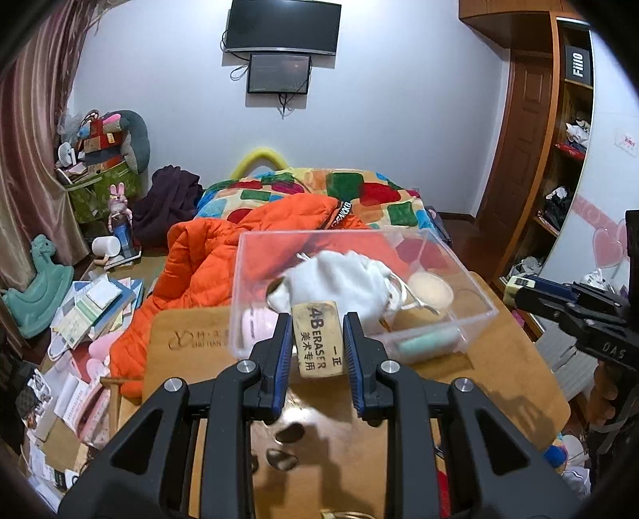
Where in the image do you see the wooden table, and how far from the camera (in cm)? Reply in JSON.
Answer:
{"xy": [499, 371], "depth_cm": 22.6}

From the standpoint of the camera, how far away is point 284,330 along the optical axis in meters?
0.105

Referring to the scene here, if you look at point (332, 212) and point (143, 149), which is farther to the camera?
point (143, 149)

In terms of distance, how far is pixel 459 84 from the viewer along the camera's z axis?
1.442m

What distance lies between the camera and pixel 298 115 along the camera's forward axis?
4.881 ft

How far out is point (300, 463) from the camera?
0.150 metres

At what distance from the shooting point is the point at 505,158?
1.662 m

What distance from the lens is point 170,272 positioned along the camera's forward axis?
0.396 metres

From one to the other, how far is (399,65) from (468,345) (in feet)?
6.308

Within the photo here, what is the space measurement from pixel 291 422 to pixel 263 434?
27 millimetres

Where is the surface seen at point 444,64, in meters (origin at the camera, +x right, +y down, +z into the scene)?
(1.012, -1.569, 1.328)

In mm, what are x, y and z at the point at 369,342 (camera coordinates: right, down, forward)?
(20, 34, 93)

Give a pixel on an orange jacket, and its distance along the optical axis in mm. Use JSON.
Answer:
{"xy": [208, 272], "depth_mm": 349}

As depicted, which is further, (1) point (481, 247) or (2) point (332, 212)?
(1) point (481, 247)

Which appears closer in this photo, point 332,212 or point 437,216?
point 332,212

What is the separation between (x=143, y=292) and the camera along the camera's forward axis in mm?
633

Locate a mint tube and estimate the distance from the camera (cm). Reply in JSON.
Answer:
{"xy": [429, 341], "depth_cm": 21.8}

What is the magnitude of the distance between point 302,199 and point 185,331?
0.300 metres

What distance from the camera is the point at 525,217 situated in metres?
1.078

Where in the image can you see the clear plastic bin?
[475,315]

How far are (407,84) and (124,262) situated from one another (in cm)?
206.6
